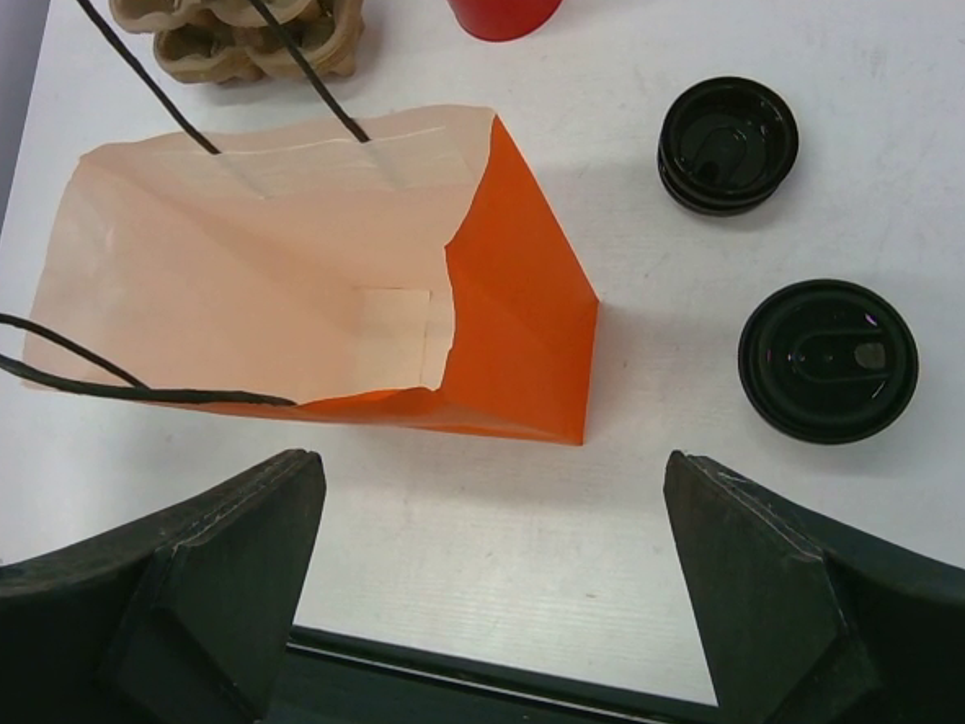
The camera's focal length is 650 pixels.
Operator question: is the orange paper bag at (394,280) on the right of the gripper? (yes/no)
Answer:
No
